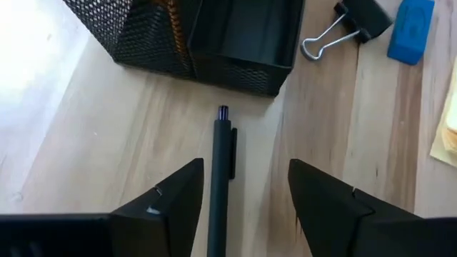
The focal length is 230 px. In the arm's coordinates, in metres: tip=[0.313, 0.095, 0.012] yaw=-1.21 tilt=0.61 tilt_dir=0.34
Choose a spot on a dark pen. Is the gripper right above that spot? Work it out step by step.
Dark pen: at (219, 164)
Where the gripper would land: (247, 174)
Gap right in the image ≈ -0.016 m
Gap up in the image ≈ 0.005 m
Image right, in the arm's axes = (cos(yaw), sin(yaw)) = (cos(-1.21), sin(-1.21)) = (0.353, -0.936)
Image up, in the arm's axes = (-sin(yaw), cos(yaw)) = (0.936, 0.353)
Move = gap right × image right + gap up × image up = -0.016 × (0.353, -0.936) + 0.005 × (0.936, 0.353) = (-0.001, 0.017) m
Target = tip + move = (0.313, 0.095) + (-0.001, 0.017) = (0.312, 0.112) m
Distance to move = √((-0.001)² + 0.017²) = 0.017 m
Lined up (within 0.02 m)? 0.017 < 0.02, so yes
